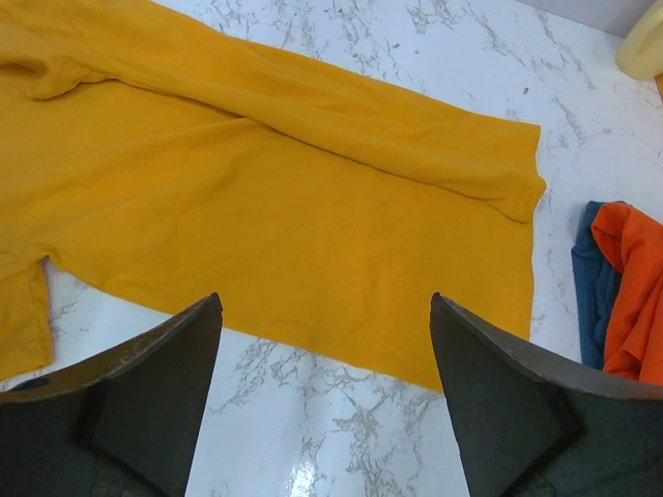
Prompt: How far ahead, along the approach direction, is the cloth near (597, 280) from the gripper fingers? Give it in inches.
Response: The cloth near (597, 280) is 5.7 in ahead.

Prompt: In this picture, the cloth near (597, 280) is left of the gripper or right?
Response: Right, I think.

